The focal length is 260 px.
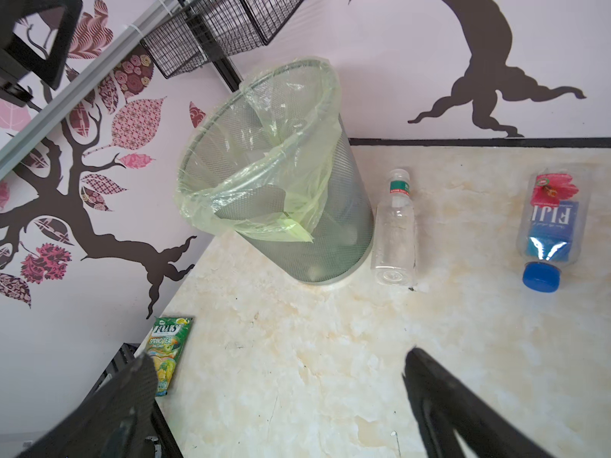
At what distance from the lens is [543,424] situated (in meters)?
0.301

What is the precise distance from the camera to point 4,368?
0.490m

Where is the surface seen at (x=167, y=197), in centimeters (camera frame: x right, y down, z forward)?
(-38.6, -8.2, 67.2)

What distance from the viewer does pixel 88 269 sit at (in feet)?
1.862

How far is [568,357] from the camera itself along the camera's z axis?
320 millimetres

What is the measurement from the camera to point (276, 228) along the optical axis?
0.327 m

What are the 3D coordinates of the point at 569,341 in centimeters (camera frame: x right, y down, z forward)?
(29.2, 11.7, 32.6)

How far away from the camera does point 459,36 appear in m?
0.434

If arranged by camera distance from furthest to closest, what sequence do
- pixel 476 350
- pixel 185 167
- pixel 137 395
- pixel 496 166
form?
pixel 496 166 > pixel 185 167 > pixel 476 350 > pixel 137 395

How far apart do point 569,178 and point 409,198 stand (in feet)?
0.616

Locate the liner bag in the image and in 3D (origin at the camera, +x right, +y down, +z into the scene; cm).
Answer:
(305, 183), at (-0.2, -4.8, 28.5)

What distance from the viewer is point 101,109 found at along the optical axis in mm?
520

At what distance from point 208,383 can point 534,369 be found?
492mm

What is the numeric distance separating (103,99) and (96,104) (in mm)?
20

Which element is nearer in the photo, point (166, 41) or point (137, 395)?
point (137, 395)

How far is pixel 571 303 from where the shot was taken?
1.122 ft

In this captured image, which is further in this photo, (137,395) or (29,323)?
(29,323)

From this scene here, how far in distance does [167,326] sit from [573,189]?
74.8 cm
